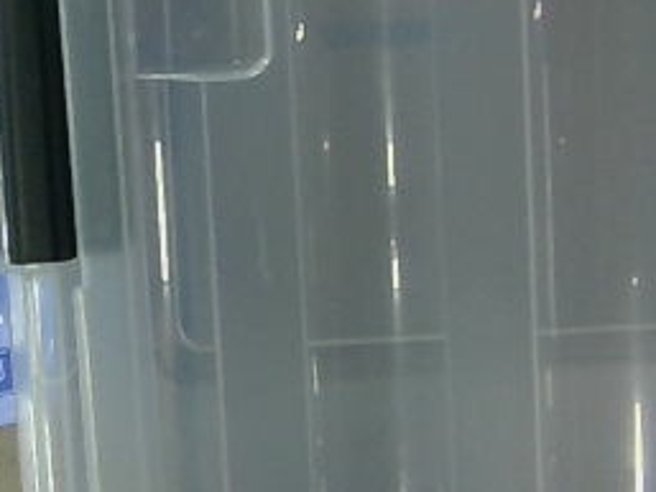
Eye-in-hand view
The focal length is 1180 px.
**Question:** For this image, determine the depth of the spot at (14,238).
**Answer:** about 11.8 inches

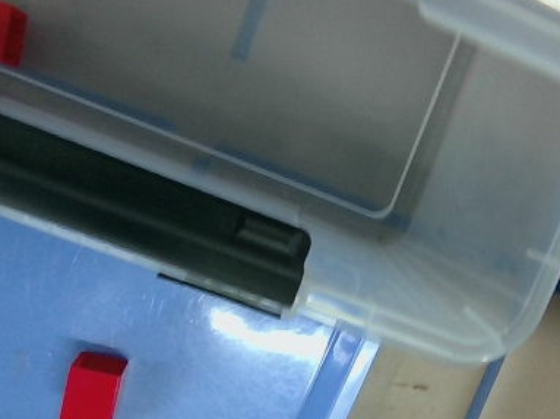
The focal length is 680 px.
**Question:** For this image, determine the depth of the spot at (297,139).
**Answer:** about 17.2 inches

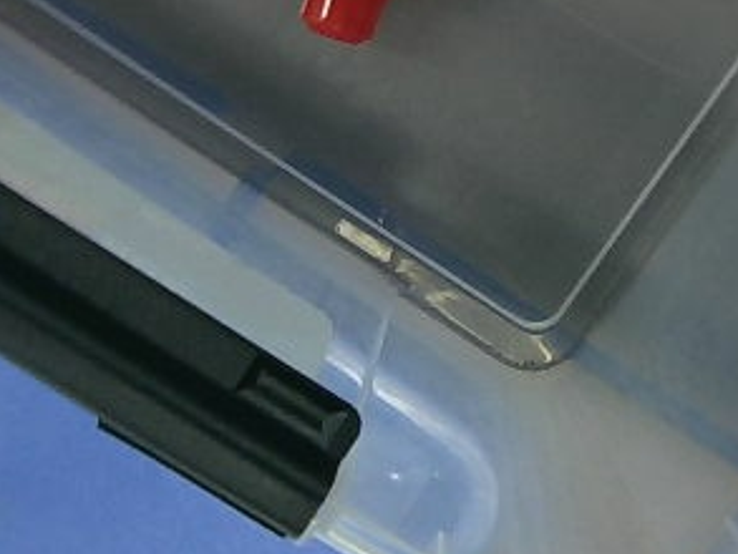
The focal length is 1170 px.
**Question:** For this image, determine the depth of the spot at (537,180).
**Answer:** about 17.2 inches

